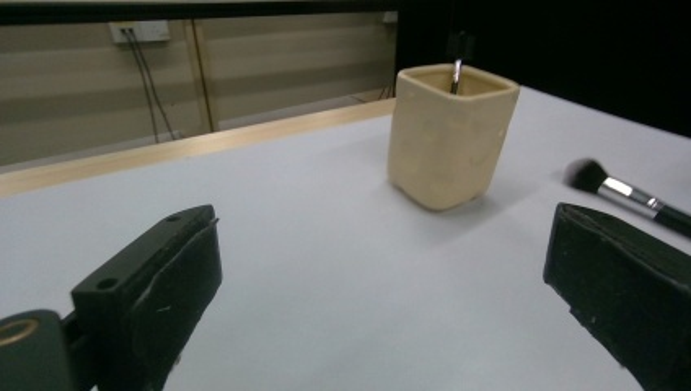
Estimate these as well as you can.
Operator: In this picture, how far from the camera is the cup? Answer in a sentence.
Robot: I'd say 26.9 cm.
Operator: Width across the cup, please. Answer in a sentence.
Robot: It measures about 9.6 cm.
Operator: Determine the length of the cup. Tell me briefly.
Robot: Estimated 13.5 cm.
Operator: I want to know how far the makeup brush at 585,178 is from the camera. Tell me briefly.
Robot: About 35.5 cm.
